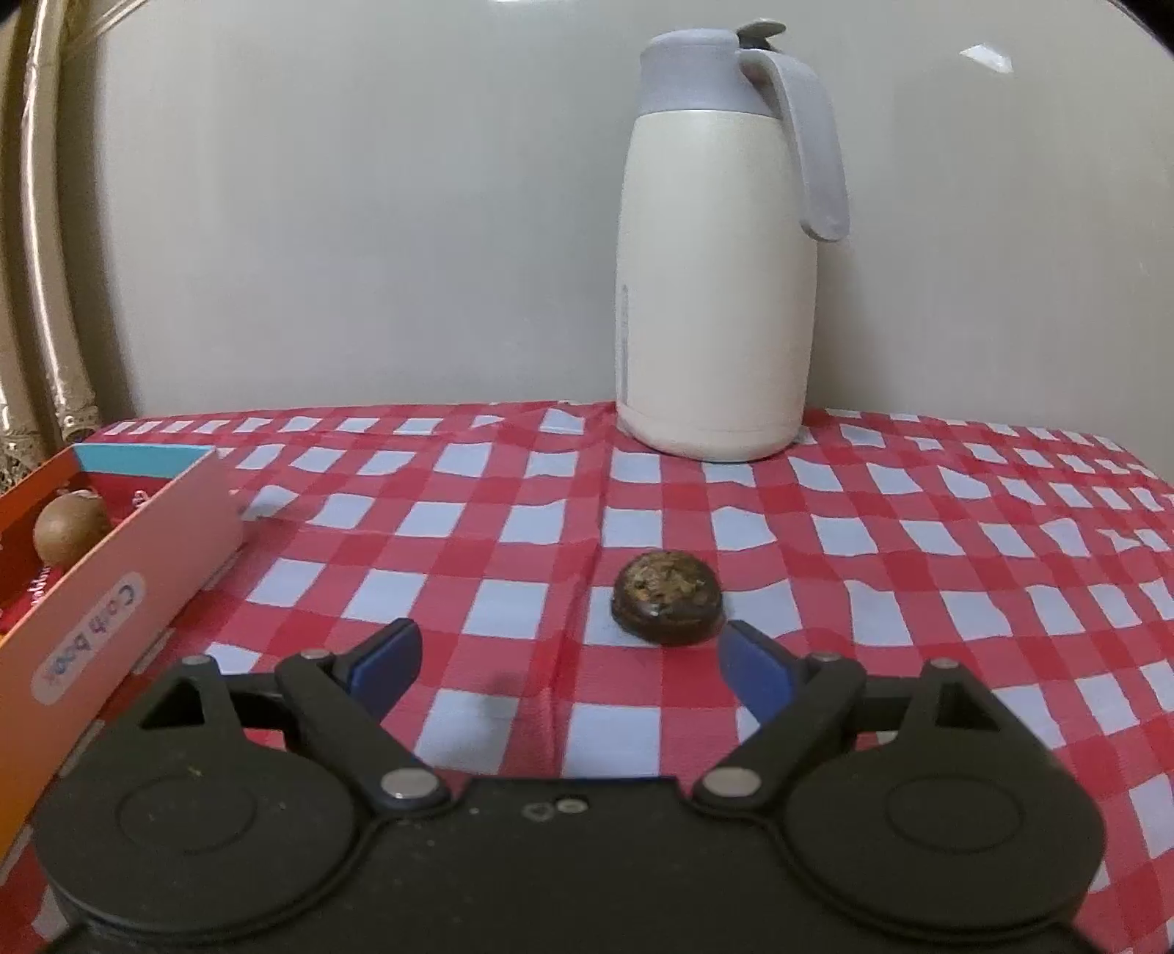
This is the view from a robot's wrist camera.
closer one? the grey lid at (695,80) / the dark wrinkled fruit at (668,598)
dark wrinkled fruit
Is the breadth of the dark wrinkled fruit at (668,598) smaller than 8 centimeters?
Yes.
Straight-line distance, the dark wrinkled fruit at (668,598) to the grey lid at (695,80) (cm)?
26.7
